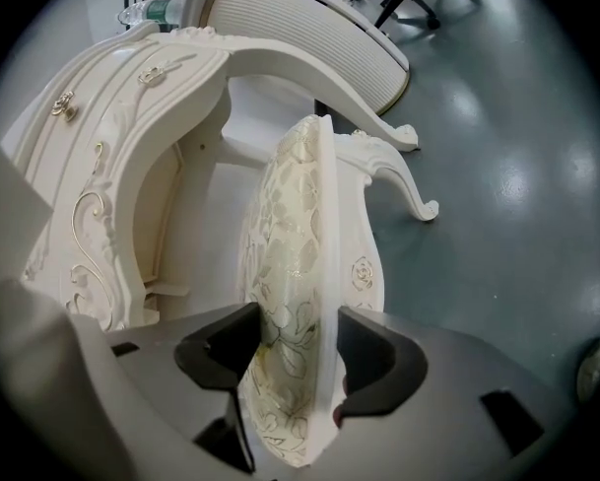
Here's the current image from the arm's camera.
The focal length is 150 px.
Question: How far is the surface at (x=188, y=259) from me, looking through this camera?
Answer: 35.1 cm

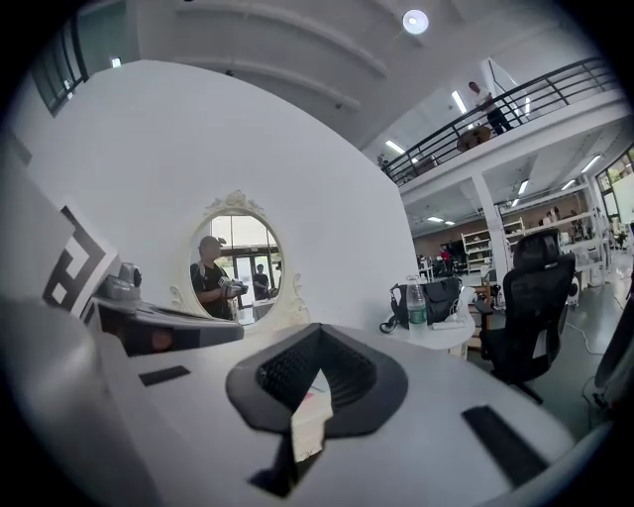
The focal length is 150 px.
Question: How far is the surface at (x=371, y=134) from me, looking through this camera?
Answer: 359.1 cm

